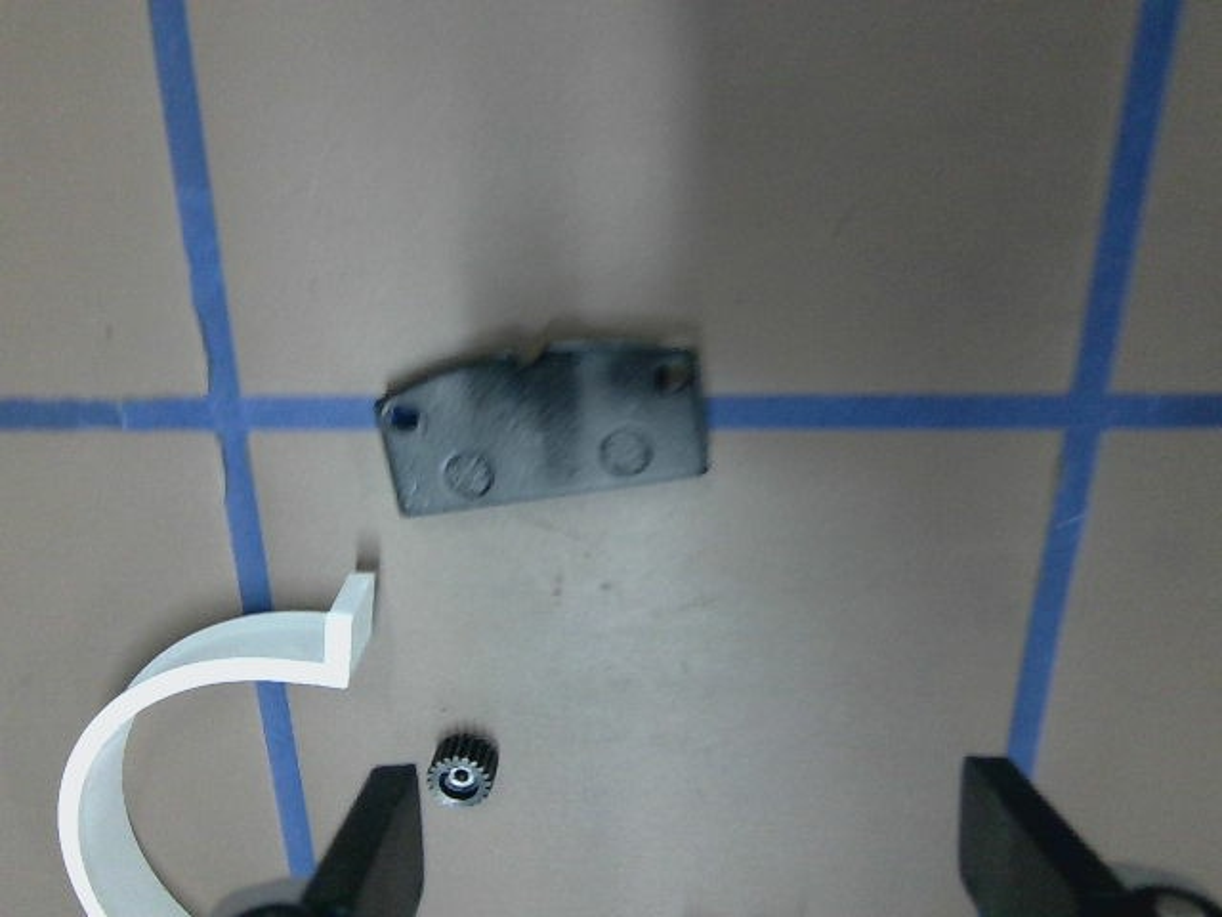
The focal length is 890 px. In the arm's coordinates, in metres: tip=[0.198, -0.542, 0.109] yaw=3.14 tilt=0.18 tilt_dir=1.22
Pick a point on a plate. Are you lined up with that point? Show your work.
Plate: pixel (545, 426)
Going straight down, the gripper lands at: (681, 554)
Gap right in the picture: about -0.037 m
Gap up in the picture: about 0.043 m
Picture right, in the arm's axes = (cos(yaw), sin(yaw)) = (cos(3.14), sin(3.14)) = (-1.000, 0.002)
Picture up, in the arm's axes = (-sin(yaw), cos(yaw)) = (-0.002, -1.000)
Move = gap right * picture right + gap up * picture up = -0.037 * (-1.000, 0.002) + 0.043 * (-0.002, -1.000) = (0.037, -0.043) m
New position = tip + move = (0.198, -0.542) + (0.037, -0.043) = (0.235, -0.585) m
Length of the move = sqrt(0.037^2 + (-0.043)^2) = 0.057 m
Lined up (within 0.02 m)? 0.057 >= 0.02, so no
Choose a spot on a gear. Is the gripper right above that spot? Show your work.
Gear: pixel (463, 772)
Going straight down, the gripper lands at: (681, 554)
Gap right in the picture: about -0.072 m
Gap up in the picture: about -0.076 m
Picture right, in the arm's axes = (cos(yaw), sin(yaw)) = (cos(3.14), sin(3.14)) = (-1.000, 0.002)
Picture up, in the arm's axes = (-sin(yaw), cos(yaw)) = (-0.002, -1.000)
Move = gap right * picture right + gap up * picture up = -0.072 * (-1.000, 0.002) + (-0.076) * (-0.002, -1.000) = (0.072, 0.076) m
New position = tip + move = (0.198, -0.542) + (0.072, 0.076) = (0.270, -0.466) m
Length of the move = sqrt(0.072^2 + 0.076^2) = 0.105 m
Lined up (within 0.02 m)? 0.105 >= 0.02, so no
